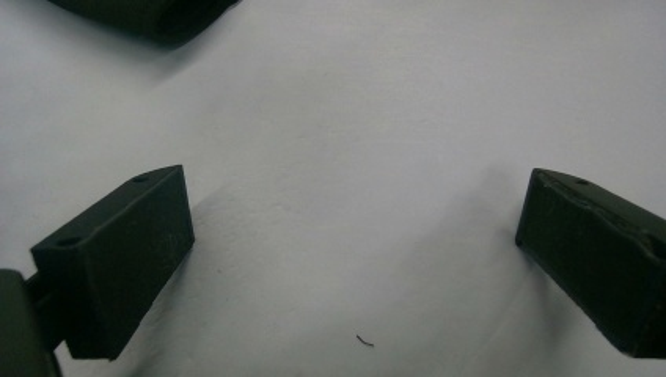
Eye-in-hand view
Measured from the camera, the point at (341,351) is 8.5 centimeters away.
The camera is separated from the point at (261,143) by 11.0 centimeters.
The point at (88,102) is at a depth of 11.5 centimeters.
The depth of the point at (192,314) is 8.8 centimeters.
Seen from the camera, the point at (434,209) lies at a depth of 10.2 centimeters.
